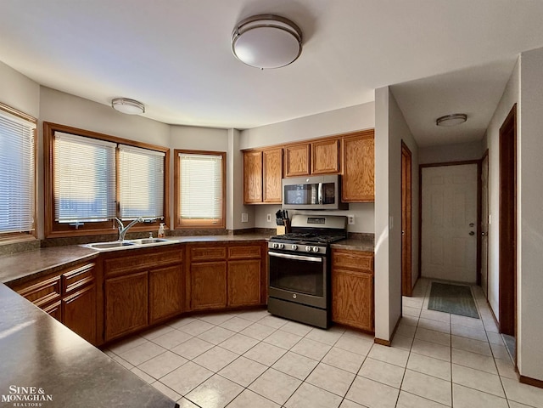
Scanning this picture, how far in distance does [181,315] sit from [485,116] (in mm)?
4335

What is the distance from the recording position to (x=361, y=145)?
3.13m

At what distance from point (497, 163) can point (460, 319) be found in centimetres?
177

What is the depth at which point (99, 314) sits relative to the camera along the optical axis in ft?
8.02

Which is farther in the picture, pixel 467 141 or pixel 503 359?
pixel 467 141

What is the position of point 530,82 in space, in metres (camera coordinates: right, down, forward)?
(1.87, -0.87, 2.00)

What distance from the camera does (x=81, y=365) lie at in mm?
672

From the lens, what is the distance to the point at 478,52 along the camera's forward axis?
204 cm

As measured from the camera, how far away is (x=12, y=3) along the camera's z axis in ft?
5.16

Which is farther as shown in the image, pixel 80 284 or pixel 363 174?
pixel 363 174

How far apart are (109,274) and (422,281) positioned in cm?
466

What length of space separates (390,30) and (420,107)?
63.5 inches

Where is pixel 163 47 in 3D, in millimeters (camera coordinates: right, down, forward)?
(-771, -1116, 1984)

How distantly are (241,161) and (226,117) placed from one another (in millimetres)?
753

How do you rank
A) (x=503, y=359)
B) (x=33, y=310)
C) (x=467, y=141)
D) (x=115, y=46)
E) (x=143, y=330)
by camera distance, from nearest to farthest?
(x=33, y=310) → (x=115, y=46) → (x=503, y=359) → (x=143, y=330) → (x=467, y=141)

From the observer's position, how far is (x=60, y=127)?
9.11 ft

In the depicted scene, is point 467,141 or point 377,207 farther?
point 467,141

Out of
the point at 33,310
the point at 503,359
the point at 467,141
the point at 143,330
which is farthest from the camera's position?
the point at 467,141

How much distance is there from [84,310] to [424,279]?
4998mm

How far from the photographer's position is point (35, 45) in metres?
1.98

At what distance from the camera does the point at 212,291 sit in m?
3.33

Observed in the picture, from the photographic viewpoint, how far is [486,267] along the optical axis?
12.7 feet

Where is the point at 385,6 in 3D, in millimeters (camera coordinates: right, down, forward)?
(645, -1115, 1573)
